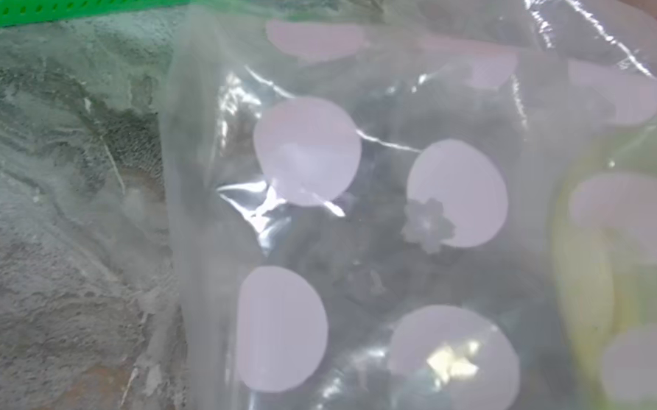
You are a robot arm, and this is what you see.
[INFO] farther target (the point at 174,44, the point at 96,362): The point at 174,44.
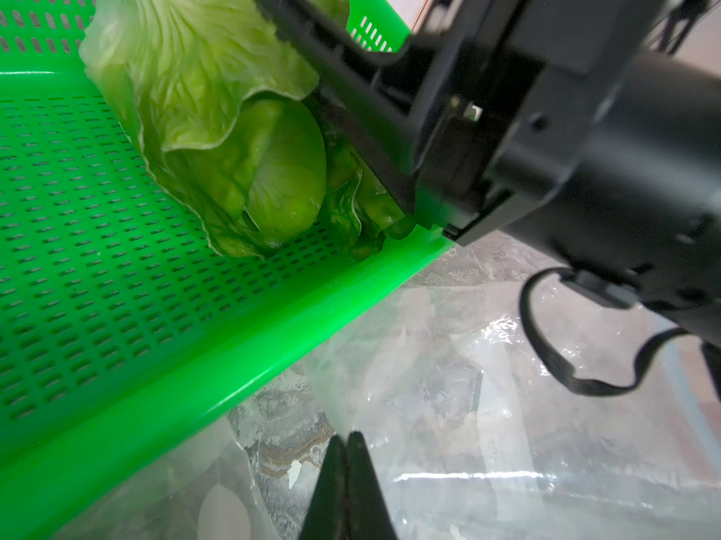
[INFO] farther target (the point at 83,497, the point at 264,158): The point at 264,158.
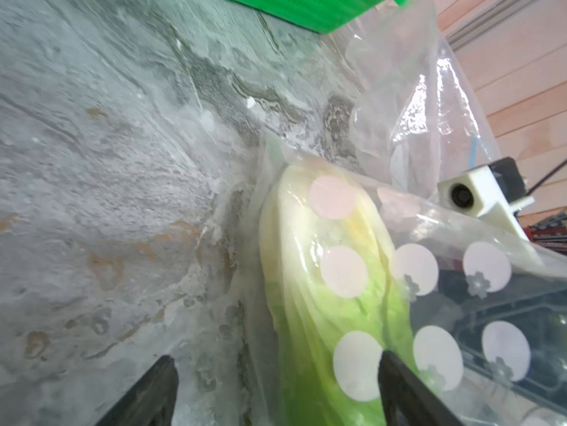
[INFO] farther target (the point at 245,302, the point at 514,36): The point at 514,36.
